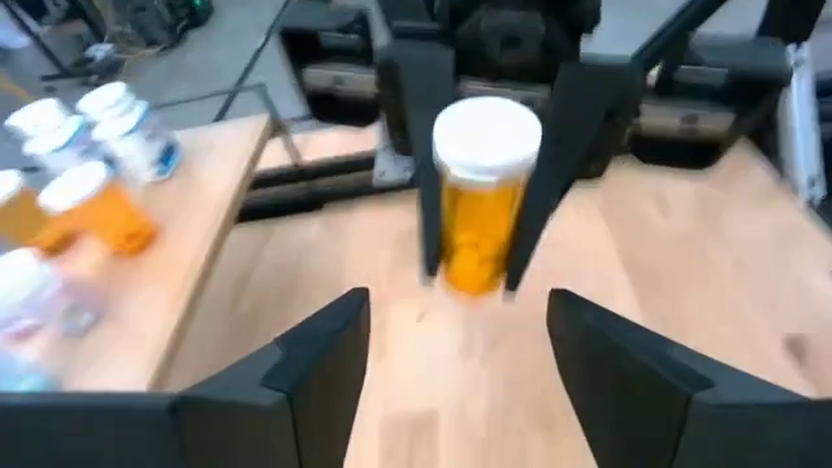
In gripper-forward terms, how far away is the small orange medicine bottle at (486, 128) from the tips? Answer: About 0.7 centimetres
Determine the left-right offset of the small orange medicine bottle at (486, 128) from the fingertips. Answer: Right by 0.6 centimetres
